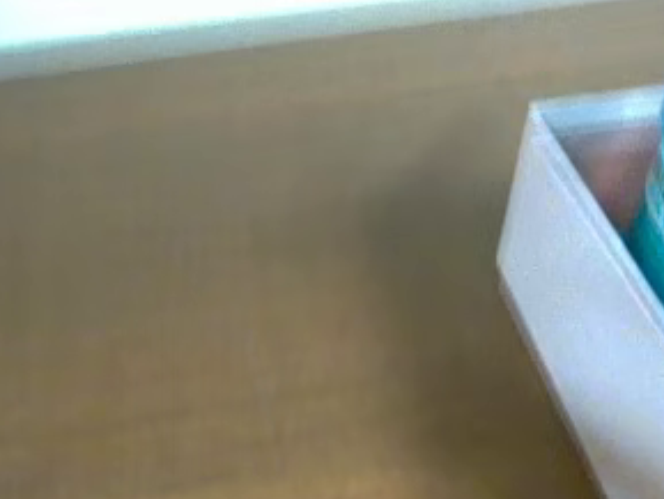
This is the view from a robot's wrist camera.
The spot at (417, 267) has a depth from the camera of 39 cm.
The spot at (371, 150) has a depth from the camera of 47 cm.
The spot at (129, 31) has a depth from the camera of 60 cm.
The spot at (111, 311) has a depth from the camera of 37 cm.
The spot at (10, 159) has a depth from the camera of 47 cm.
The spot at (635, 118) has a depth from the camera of 34 cm.
